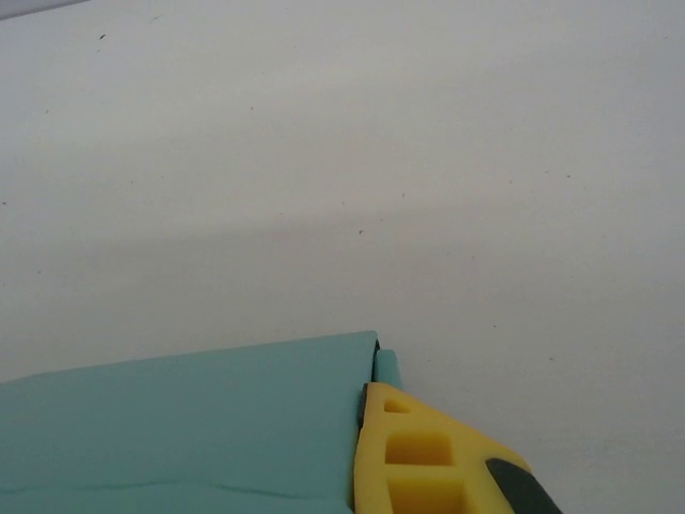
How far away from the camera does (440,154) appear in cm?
20.9

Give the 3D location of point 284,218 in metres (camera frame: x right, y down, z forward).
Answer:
(-0.031, -0.019, 0.211)

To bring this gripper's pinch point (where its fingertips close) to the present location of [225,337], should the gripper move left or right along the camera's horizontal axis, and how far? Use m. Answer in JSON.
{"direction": "left", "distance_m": 0.055}

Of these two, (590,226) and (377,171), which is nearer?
(590,226)

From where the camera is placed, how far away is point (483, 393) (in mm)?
158

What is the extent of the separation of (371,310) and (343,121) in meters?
0.11

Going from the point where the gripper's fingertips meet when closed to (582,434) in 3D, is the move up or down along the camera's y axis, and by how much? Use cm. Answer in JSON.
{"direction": "down", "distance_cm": 2.7}

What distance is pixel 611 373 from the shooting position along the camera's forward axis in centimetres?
15.2

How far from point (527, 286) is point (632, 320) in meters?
0.04

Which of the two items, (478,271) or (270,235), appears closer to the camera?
(478,271)

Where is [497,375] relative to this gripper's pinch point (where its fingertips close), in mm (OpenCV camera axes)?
(58, 10, 66)

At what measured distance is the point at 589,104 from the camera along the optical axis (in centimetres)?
20.5

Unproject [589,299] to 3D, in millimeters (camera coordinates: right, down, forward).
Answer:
(97, 17, 165)

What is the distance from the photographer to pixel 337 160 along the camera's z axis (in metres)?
0.22

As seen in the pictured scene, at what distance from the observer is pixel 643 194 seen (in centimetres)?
17.9

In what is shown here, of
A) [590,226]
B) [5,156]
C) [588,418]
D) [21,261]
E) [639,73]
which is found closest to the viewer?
[588,418]

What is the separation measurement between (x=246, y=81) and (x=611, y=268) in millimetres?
225

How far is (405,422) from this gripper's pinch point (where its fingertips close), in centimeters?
2.1

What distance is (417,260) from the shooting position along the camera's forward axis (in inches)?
7.36

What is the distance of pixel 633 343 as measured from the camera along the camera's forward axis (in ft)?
0.51

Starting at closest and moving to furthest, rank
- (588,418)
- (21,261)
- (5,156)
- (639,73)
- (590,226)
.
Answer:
1. (588,418)
2. (590,226)
3. (639,73)
4. (21,261)
5. (5,156)

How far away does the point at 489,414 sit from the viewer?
0.15 metres

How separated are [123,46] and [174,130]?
0.363ft

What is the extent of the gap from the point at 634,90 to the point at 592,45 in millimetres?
37

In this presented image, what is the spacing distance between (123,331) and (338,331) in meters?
0.11

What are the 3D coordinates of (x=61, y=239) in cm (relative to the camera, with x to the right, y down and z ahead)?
(-16.1, -1.0, 23.5)

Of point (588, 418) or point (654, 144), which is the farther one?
point (654, 144)
